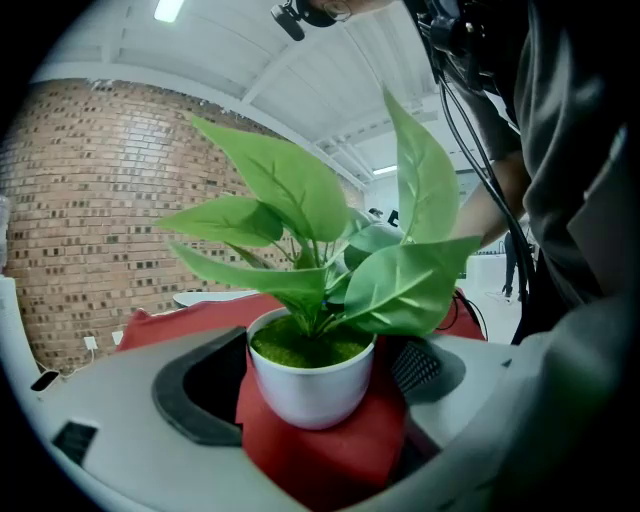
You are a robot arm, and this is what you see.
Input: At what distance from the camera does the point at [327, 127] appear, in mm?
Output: 2393 mm.
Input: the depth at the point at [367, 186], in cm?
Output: Around 449.3 cm.
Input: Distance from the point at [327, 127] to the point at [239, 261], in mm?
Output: About 2832 mm apart.
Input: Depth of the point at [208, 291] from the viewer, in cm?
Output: The depth is 118.5 cm.
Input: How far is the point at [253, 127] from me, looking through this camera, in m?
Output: The camera is 1.553 m from the point at [253, 127].
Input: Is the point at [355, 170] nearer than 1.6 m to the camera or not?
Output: no
